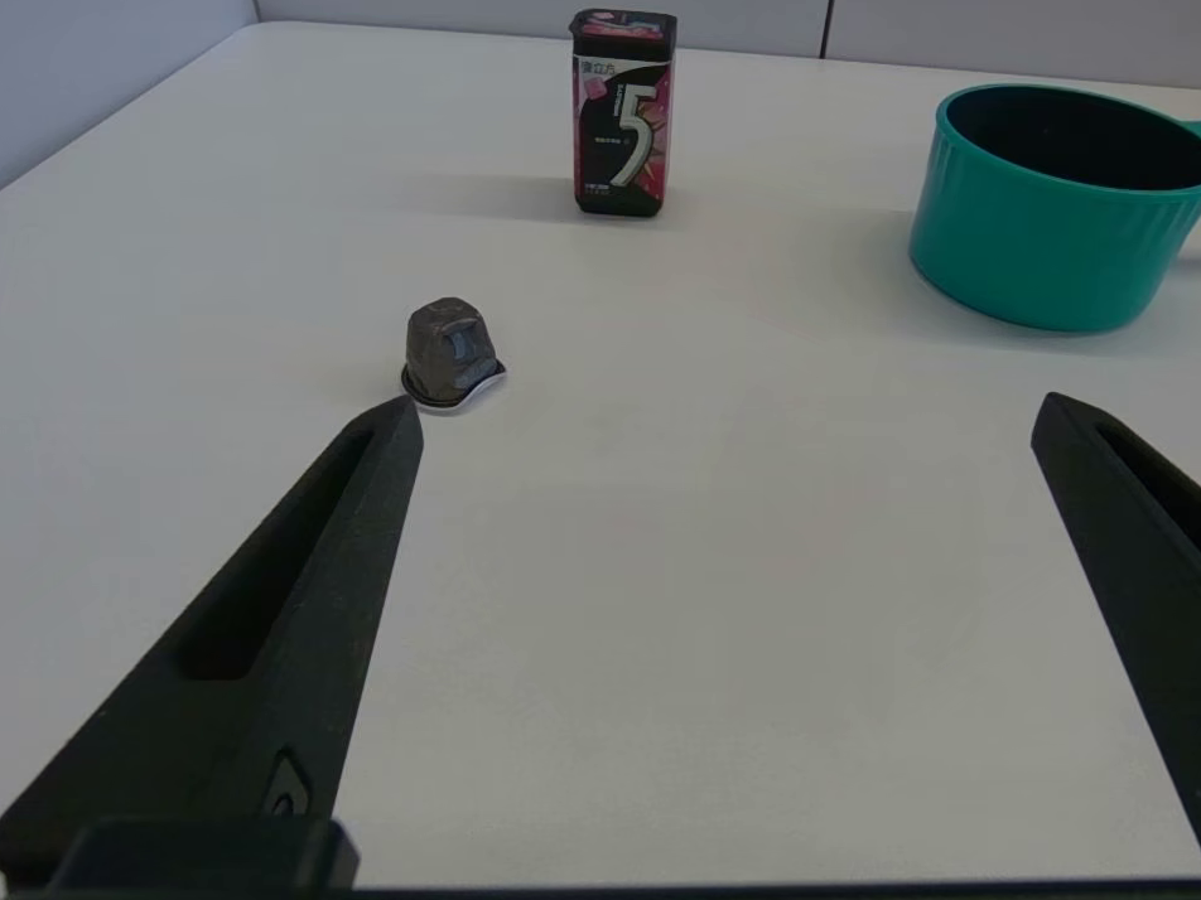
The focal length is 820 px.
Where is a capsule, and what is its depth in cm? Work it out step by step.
Pixel: (452, 352)
Edges: (423, 305), (463, 401)
Apparent size = √((463 - 423)² + (401 - 305)²) = 104 px
Actual size ≈ 3.5 cm
Distance from the camera = focal length · actual size / apparent size = 820 · 3.5 / 104 = 27.6 cm
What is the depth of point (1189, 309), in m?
0.360
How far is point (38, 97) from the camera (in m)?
0.400
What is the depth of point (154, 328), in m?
0.304
